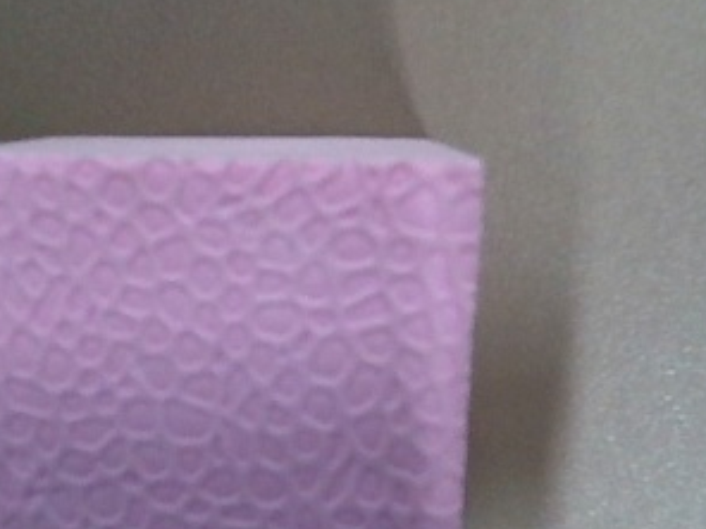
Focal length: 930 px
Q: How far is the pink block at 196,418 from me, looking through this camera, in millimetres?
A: The pink block at 196,418 sits about 97 mm away.
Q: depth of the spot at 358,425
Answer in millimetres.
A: It's about 97 mm away.
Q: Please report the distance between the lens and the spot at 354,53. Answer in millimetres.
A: Approximately 151 mm.
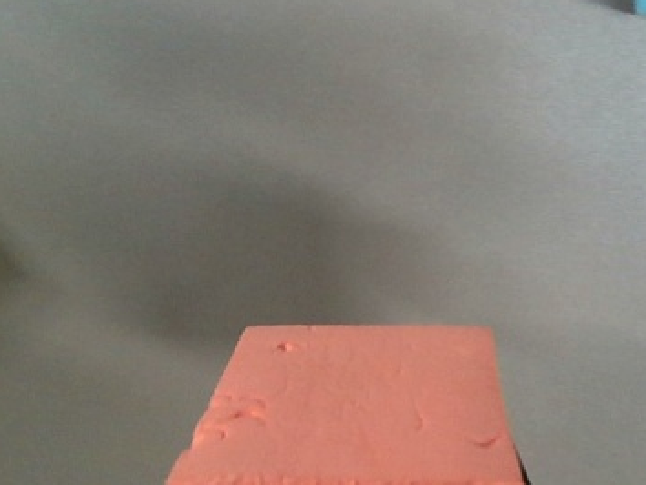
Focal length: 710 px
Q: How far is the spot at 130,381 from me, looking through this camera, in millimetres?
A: The spot at 130,381 sits about 306 mm away.
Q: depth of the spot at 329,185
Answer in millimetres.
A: It's about 267 mm away.
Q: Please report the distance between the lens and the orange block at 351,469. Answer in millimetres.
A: Approximately 120 mm.
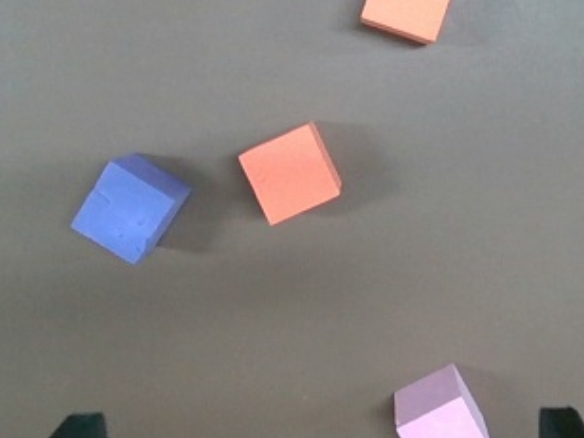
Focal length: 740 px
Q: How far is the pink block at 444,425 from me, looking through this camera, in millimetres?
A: The pink block at 444,425 sits about 591 mm away.
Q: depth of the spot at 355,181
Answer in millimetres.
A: It's about 620 mm away.
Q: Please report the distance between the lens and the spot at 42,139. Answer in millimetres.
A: Approximately 640 mm.
